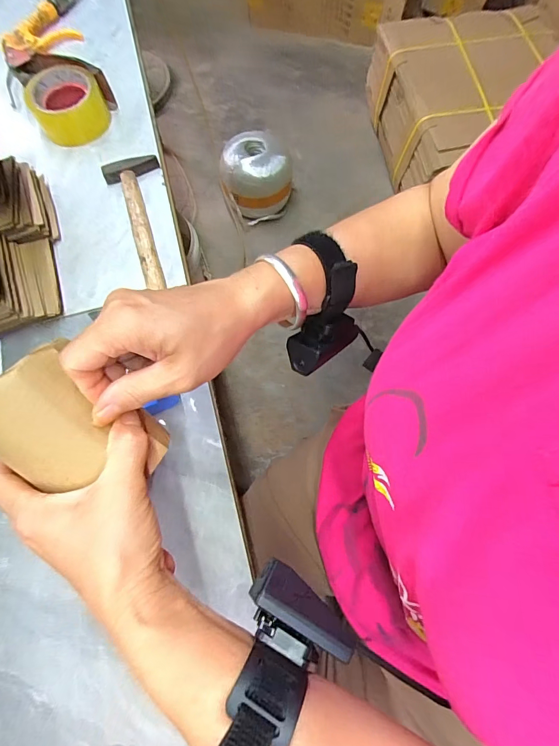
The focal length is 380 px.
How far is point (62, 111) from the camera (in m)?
0.510
